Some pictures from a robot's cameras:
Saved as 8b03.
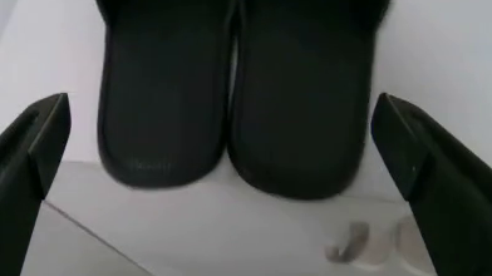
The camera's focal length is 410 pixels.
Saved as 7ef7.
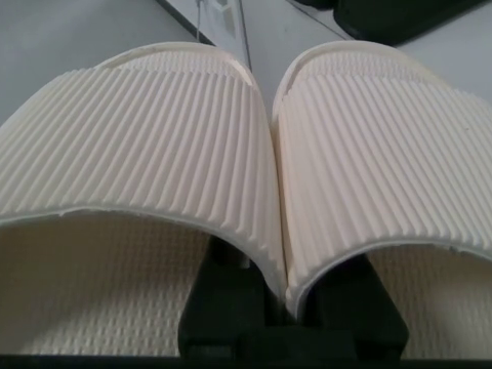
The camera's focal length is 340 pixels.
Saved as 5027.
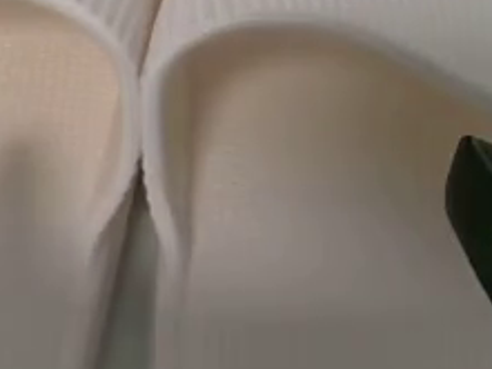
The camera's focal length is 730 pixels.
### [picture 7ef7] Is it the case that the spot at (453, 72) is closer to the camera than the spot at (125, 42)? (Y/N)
Y

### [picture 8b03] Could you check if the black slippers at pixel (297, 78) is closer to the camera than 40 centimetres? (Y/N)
Y

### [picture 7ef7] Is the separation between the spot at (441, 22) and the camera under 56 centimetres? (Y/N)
Y

